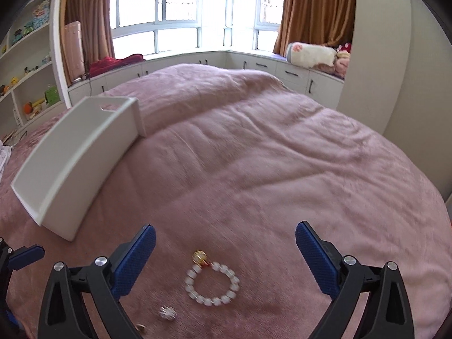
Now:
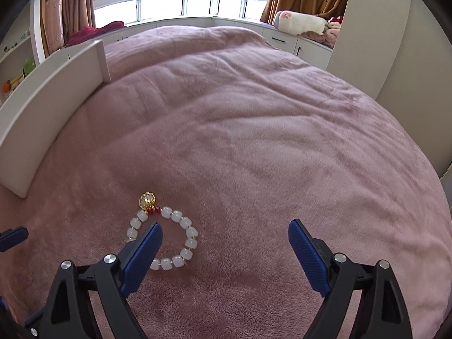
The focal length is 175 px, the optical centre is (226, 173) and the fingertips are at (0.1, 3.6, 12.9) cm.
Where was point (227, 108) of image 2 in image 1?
[256, 175]
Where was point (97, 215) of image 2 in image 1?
[158, 267]
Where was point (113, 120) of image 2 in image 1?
[159, 184]
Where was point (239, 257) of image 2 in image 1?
[267, 295]
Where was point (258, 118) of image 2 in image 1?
[281, 183]
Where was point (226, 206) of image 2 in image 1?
[259, 261]
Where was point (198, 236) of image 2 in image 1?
[239, 282]
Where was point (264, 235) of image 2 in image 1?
[285, 280]
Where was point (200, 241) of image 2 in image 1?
[240, 285]
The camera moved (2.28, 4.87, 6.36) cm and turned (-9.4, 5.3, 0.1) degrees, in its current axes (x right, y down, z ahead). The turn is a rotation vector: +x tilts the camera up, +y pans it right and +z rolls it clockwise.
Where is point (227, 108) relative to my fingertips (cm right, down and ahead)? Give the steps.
Same point in image 1: (256, 175)
Lens distortion: too large to triangulate
Depth by eye ~ 24.6 cm
Right of the camera ~ 0.2 cm
Down from the camera ~ -9.6 cm
Offset = (right, down, depth) - fingertips = (0.2, -9.6, 24.6) - (0.1, 3.6, 12.9) = (0.1, -13.2, 11.7) cm
Between the fingers? no
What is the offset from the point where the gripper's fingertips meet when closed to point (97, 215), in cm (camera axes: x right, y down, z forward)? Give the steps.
Same point in image 1: (158, 267)
Lens distortion: too large to triangulate
Depth by eye ~ 13.8 cm
Right of the camera ~ -13.1 cm
Down from the camera ~ 4.3 cm
Offset = (right, down, depth) - fingertips = (-13.1, 4.3, 13.8) - (0.1, 3.6, 12.9) = (-13.2, 0.7, 0.9) cm
Between the fingers? no
